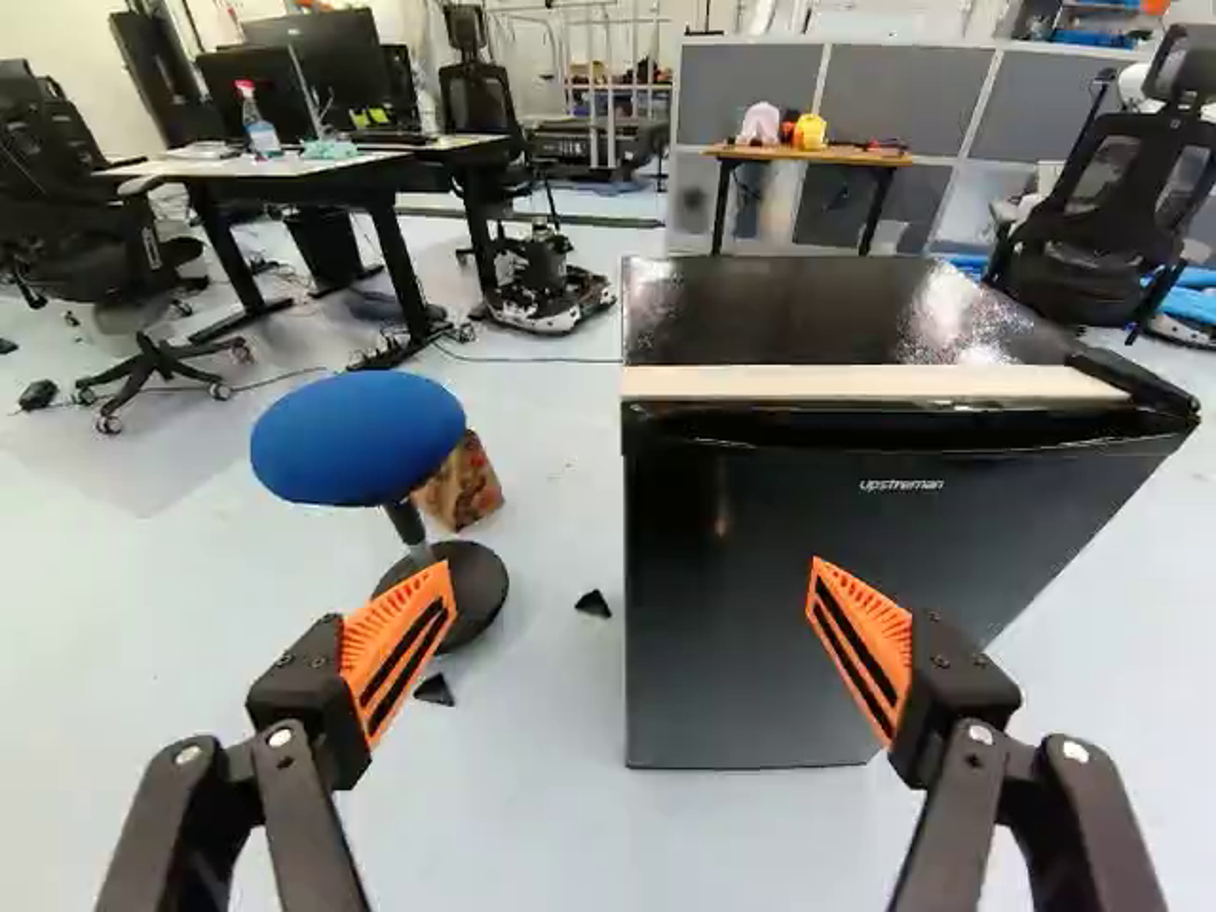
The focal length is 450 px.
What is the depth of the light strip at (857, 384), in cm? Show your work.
Actual span ≈ 41.3 cm
Edges: (622, 386), (1108, 383)
Span in the image = √((1108 - 622)² + (386 - 383)²) = 486 px
Distance from the camera = focal length · actual span / span in the image = 450 · 41.3 / 486 = 38.2 cm
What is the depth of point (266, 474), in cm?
59.5
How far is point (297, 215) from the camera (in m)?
2.56
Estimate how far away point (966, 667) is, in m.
0.12
